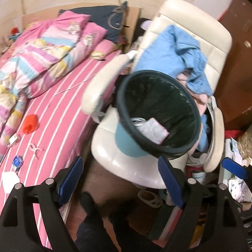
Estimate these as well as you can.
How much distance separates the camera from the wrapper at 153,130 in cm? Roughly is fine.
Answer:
50
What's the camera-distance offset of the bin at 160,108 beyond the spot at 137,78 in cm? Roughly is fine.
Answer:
14
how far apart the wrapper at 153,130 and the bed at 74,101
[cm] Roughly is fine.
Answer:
42
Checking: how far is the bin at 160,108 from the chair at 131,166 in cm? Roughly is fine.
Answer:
29
